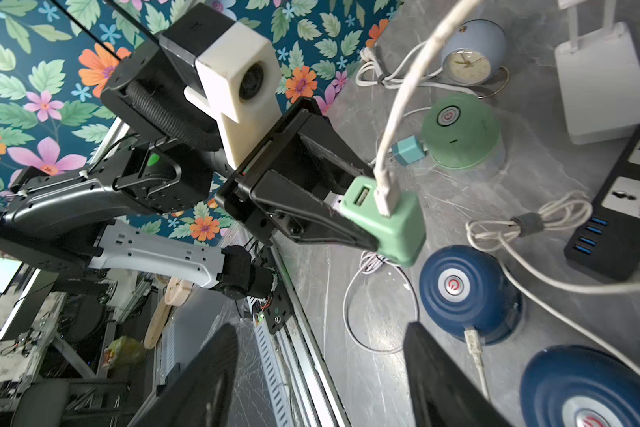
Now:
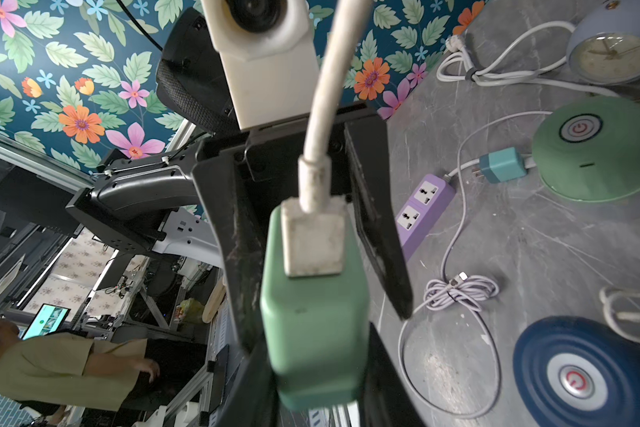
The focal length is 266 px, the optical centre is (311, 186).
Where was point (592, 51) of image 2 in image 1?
[456, 61]
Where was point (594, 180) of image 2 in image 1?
[459, 152]
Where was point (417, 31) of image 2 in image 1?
[336, 43]
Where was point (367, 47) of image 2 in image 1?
[294, 56]
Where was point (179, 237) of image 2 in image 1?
[118, 251]
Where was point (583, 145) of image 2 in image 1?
[450, 127]
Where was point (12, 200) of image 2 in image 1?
out of view
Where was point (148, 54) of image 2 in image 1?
[60, 62]
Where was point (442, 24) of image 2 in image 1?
[357, 37]
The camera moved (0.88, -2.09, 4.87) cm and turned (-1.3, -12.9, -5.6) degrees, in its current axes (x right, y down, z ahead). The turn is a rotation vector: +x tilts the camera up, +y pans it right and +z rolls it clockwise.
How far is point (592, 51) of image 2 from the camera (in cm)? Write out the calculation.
Match in image 1: (456, 61)
Lens distortion: small, but non-square pixels can throw off triangulation
Depth ~ 29.9 cm
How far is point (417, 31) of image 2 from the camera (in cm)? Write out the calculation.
Match in image 1: (336, 43)
Lens distortion: small, but non-square pixels can throw off triangulation
Depth ~ 66.0 cm
